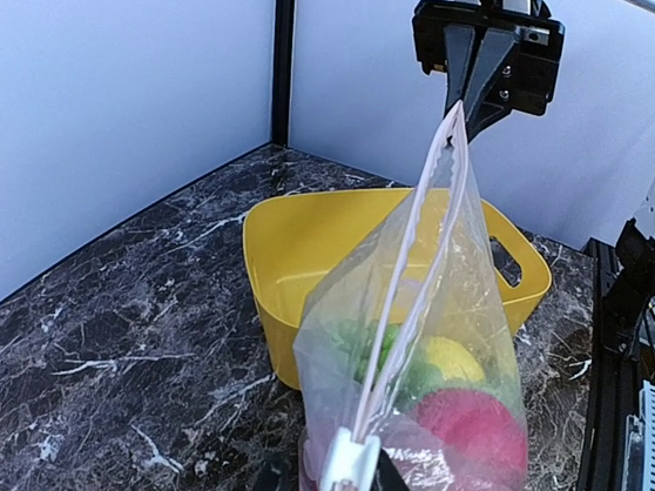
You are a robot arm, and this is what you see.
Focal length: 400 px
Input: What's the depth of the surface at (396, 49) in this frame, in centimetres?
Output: It's 71.7 centimetres away.
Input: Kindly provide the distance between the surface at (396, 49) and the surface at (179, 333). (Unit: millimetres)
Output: My estimate is 636 millimetres.
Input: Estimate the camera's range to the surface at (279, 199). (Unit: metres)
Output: About 0.454 metres.
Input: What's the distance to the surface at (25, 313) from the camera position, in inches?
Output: Looks like 16.5 inches.
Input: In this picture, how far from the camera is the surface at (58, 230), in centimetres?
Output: 51.2 centimetres or so.
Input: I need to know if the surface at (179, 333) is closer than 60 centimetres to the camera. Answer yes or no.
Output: yes
